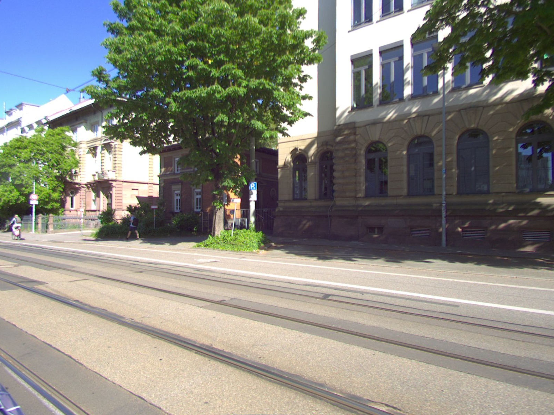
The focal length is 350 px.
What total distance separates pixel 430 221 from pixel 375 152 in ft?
15.1

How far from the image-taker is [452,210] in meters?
16.3

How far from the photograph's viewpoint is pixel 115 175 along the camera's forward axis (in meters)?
33.6

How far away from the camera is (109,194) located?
34442 millimetres

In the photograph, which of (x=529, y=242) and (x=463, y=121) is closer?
(x=529, y=242)

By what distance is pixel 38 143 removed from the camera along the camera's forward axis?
30.7 m

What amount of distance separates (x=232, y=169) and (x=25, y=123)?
4827 centimetres

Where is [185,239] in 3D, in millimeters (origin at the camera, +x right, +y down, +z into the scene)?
(-5826, 2016, 21803)

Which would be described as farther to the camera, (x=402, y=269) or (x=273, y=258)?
(x=273, y=258)

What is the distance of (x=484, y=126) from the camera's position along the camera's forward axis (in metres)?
15.9

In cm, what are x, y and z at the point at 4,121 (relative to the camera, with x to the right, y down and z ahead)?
(-4839, -1484, 5889)

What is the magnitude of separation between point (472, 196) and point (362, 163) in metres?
5.52

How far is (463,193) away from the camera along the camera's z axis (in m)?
16.2

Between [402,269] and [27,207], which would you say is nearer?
[402,269]

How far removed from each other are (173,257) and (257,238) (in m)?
4.89

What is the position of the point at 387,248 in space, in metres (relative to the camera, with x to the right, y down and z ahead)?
(5.10, 1.82, 16.21)

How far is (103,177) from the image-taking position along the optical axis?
3490 cm

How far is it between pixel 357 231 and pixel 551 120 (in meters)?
9.31

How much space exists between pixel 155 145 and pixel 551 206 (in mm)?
18876

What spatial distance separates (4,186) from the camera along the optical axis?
30070 mm

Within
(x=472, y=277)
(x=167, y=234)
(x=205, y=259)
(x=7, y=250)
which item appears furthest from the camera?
(x=167, y=234)

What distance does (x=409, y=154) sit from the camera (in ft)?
59.2

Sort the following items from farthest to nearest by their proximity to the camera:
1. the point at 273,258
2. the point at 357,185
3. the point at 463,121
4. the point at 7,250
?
the point at 357,185, the point at 463,121, the point at 7,250, the point at 273,258
